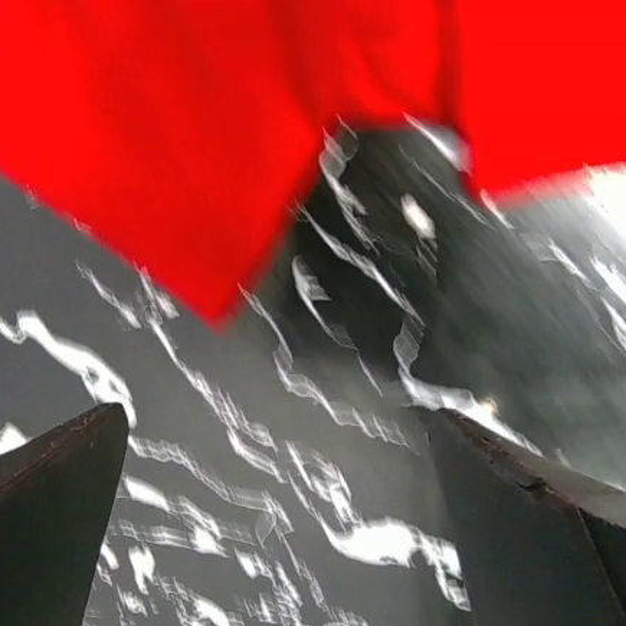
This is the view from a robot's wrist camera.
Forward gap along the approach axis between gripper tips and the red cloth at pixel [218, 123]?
Approximately 62 mm.

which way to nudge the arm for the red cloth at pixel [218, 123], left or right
Left.

